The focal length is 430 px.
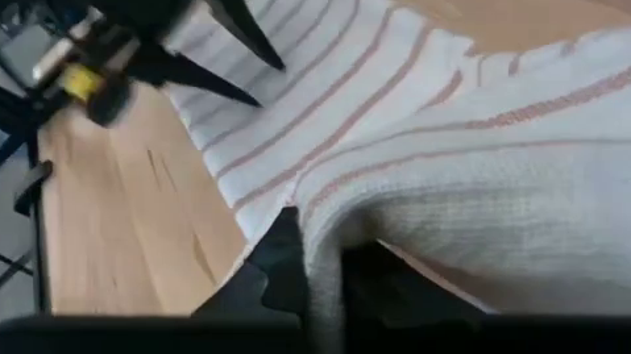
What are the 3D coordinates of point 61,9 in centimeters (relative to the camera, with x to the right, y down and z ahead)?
(-16.2, -10.6, 25.1)

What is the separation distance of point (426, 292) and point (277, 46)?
306 mm

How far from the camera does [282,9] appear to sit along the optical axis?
361 millimetres

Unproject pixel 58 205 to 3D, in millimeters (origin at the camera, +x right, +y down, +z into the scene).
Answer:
(-248, 28, 391)

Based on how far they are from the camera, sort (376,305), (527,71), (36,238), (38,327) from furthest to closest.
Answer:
(36,238) → (527,71) → (376,305) → (38,327)

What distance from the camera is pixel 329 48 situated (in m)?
0.311

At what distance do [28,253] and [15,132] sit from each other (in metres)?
0.188

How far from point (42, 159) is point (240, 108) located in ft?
0.929

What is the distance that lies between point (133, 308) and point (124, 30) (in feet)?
0.615

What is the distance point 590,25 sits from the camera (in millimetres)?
231

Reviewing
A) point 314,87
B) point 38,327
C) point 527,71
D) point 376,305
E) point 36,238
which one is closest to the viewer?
point 38,327

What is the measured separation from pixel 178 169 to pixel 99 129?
154 millimetres

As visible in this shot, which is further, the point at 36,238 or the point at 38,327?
the point at 36,238

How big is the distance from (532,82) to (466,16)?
0.246ft

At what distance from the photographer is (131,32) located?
0.869ft

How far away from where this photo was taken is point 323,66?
30.5 cm

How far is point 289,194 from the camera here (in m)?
0.263

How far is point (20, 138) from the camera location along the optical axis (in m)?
0.489

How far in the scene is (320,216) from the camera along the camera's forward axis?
86 millimetres

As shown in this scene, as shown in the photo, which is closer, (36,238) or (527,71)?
(527,71)

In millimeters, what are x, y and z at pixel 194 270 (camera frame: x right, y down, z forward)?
(-80, 61, 276)

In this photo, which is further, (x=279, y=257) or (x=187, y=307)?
(x=187, y=307)

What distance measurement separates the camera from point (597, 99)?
0.195 metres
